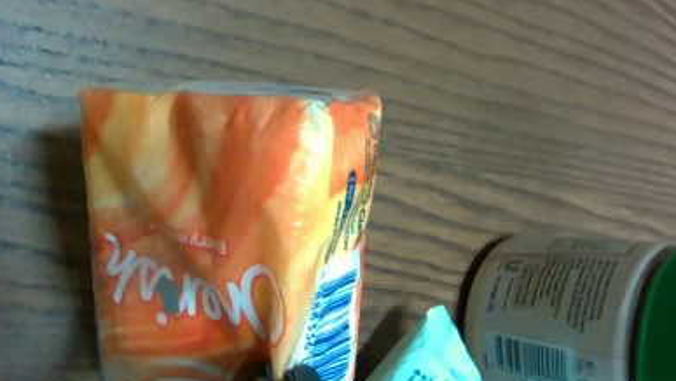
Q: What's the camera depth reading for the surface at (x=673, y=325)?
A: 164mm.
Q: Please determine how far apart the green-capped bottle located at (x=640, y=353) and the orange pouch located at (x=222, y=242) are.
A: 133mm.
Q: What margin of depth does the green-capped bottle located at (x=640, y=353) have over the orange pouch located at (x=222, y=242)?
A: 75mm.
Q: Is it the surface at (x=135, y=142) or the surface at (x=299, y=37) that's farther from the camera?
A: The surface at (x=299, y=37).
Q: Not the pixel distance, the real one: how far is the surface at (x=7, y=339) from the surface at (x=276, y=18)?
A: 111mm.
Q: How far would I have to move to get from the surface at (x=675, y=117) to the surface at (x=135, y=142) in a straight line?
A: 338mm.
Q: Checking: how far is the surface at (x=558, y=297) from my camera right now?
A: 189mm.
Q: What's nearer the camera in this picture, the surface at (x=675, y=117) or the surface at (x=7, y=339)?
A: The surface at (x=7, y=339).
